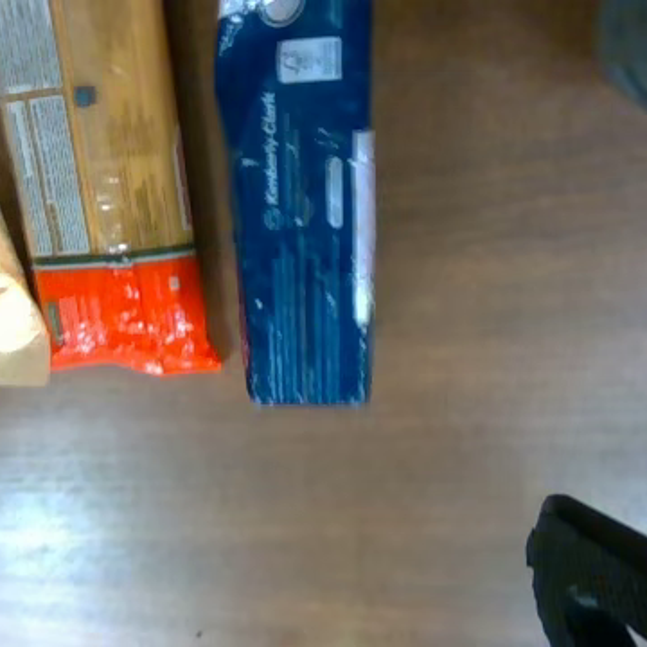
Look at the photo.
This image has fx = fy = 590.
1. For a straight-on approach to the printed label at pixel [308, 54], what lateral and vertical repositioning does the gripper need first?
right by 0.9 inches, then up by 2.6 inches
2. I'd like the distance from the camera to the printed label at pixel [308, 54].
~8.1 inches
